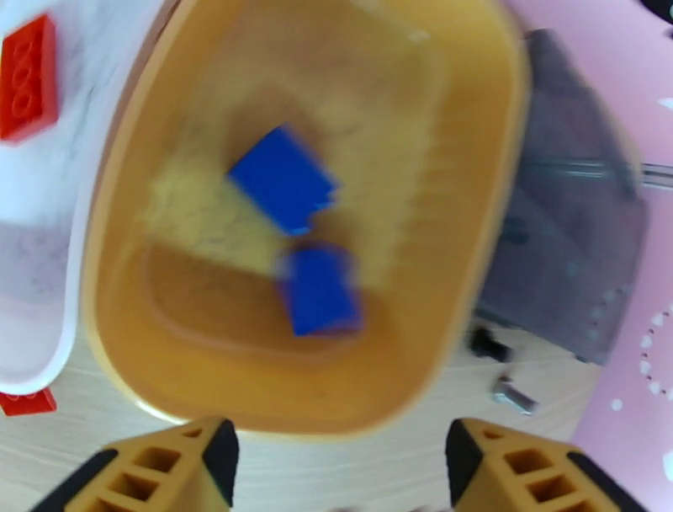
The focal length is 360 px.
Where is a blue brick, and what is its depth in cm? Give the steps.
Position in the image: (278, 174)
Endpoints: (260, 209), (311, 158)
Span in pixels = sqrt((311 - 260)^2 + (209 - 158)^2) = 72 px
Actual span: about 3.1 cm
Depth = focal length * actual span / span in pixels = 360 * 3.1 / 72 = 15.5 cm
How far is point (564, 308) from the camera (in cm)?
22.3
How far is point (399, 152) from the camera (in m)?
0.201
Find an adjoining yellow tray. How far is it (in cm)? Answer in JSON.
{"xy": [403, 93], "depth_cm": 19.3}
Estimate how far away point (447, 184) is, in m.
0.187
